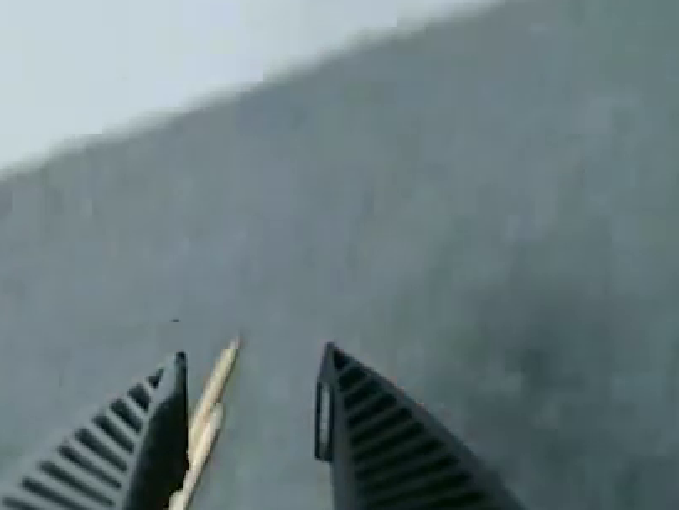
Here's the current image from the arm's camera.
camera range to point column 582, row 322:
324 millimetres.
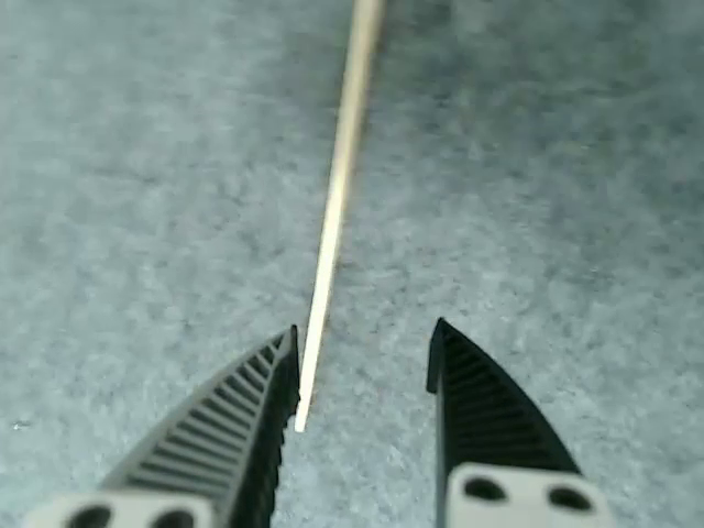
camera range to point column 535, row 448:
87 millimetres.
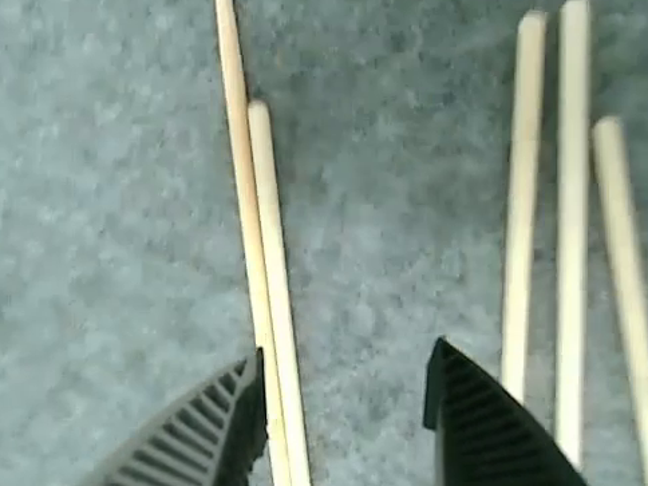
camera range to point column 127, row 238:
201 millimetres.
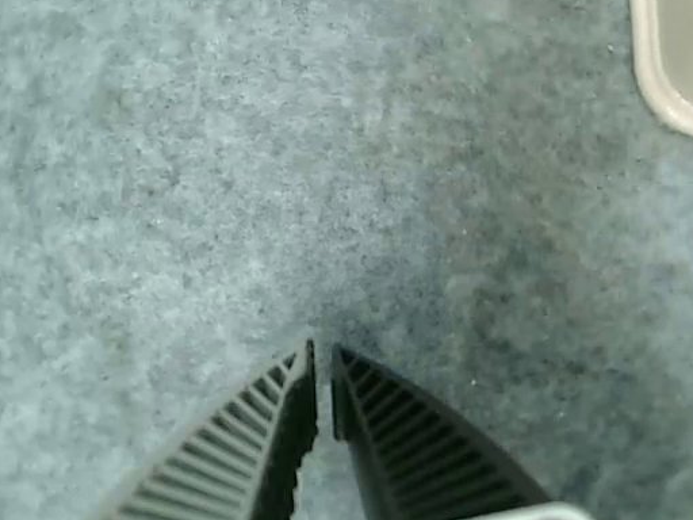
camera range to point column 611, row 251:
127 millimetres.
